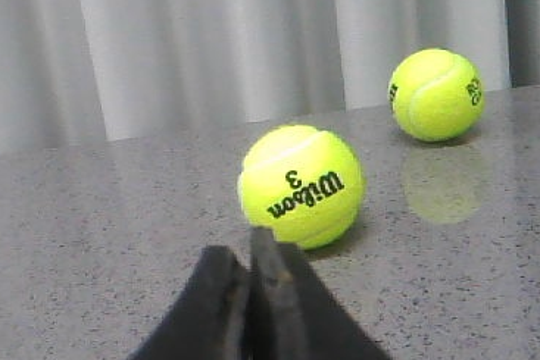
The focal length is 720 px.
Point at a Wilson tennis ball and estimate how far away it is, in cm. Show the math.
Position in the image: (299, 188)
Edges: (242, 168), (359, 202)
Span in the image = √((359 - 242)² + (202 - 168)²) = 122 px
Real span ≈ 6.4 cm
Depth = focal length · real span / span in the image = 720 · 6.4 / 122 = 37.8 cm
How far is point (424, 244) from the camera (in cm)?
37.9
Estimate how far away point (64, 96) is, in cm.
69.4
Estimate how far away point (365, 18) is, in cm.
64.4
